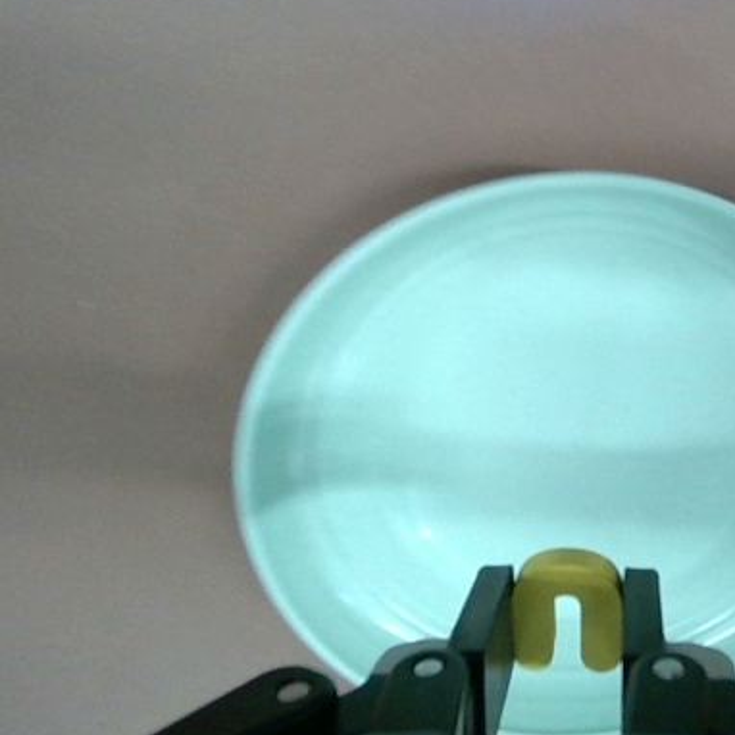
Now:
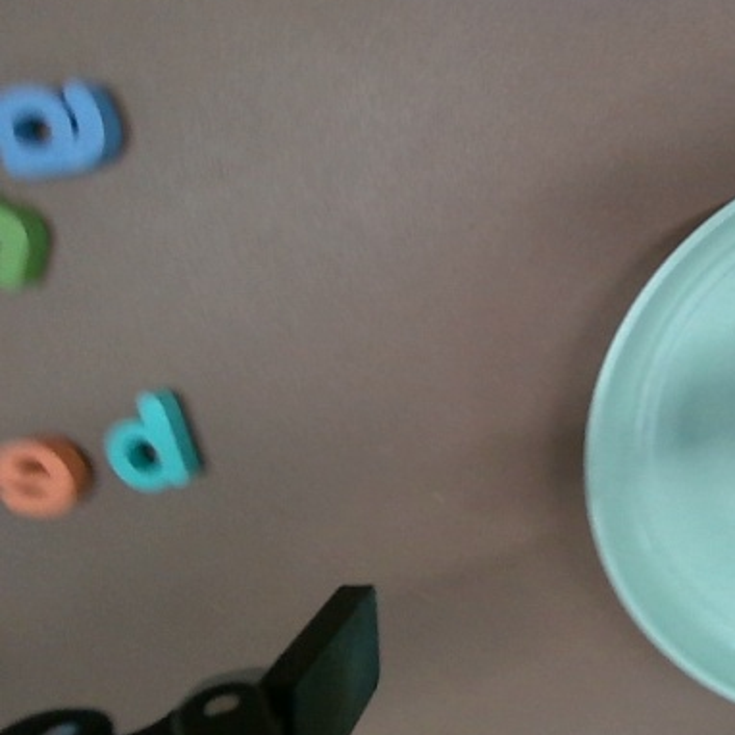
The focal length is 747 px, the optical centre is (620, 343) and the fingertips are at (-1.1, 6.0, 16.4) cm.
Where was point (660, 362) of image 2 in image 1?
[406, 290]
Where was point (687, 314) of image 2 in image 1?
[457, 258]
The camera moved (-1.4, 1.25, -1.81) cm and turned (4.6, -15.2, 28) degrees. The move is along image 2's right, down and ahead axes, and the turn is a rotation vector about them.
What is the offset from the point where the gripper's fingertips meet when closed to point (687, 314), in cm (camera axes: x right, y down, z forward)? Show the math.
Same point in image 1: (457, 258)
Lens distortion: small
Corrected for the turn = (457, 258) rotated by (-4.6, 15.2, -28) degrees = (645, 355)
Disparity in x = 645 − 687 = -42 px
Pixels from centre = 645 − 620 = 25 px
Depth = (focal length × move right − pixels from centre × move ahead) / disparity = (747 × (-1.4) − 25 × (-1.81)) / (-42) = (-1045.8 − (-45.25)) / (-42) = -1000.55 / (-42) = 23.8 cm
Right of the camera = (x − centre x) × depth / focal length = (687 − 620) × 23.8 / 747 = 2.1 cm
Down from the camera = (y − centre y) × depth / focal length = (314 − 343) × 23.8 / 747 = -0.9 cm
From the fingertips = (right, down, depth) − fingertips = (2.1, -0.9, 23.8) − (-1.1, 6.0, 16.4) = (3.2, -6.9, 7.4) cm
Is that point where the fingertips would close? no
